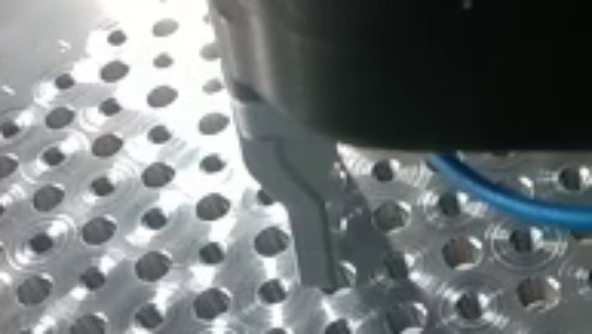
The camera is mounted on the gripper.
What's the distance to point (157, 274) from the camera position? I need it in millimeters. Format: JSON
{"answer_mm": 220}
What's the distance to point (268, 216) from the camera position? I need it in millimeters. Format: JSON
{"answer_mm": 222}
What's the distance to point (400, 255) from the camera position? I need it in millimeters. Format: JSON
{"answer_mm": 204}
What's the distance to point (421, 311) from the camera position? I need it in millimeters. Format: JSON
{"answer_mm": 194}
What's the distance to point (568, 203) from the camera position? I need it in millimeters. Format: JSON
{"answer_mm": 200}
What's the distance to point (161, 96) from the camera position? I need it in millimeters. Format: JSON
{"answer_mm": 260}
